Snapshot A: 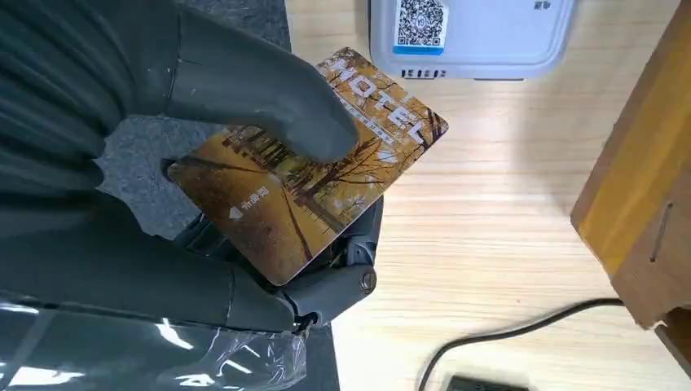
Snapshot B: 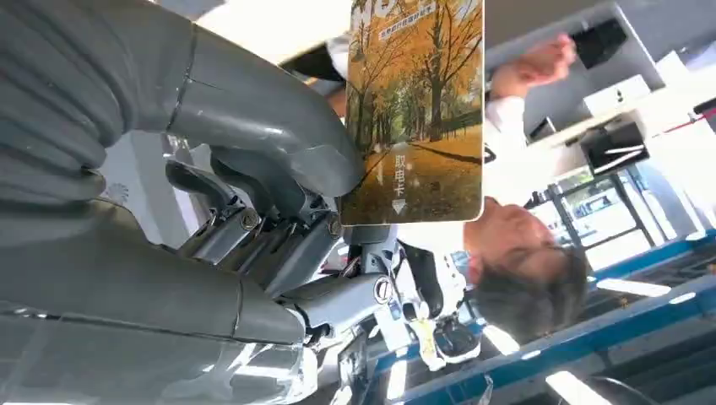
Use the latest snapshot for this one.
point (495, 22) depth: 0.243 m
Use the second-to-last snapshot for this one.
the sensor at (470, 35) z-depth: 0.161 m
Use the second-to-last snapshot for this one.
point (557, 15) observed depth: 0.151 m
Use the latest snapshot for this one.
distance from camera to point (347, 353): 4.508 m
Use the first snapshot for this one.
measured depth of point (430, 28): 0.161 m
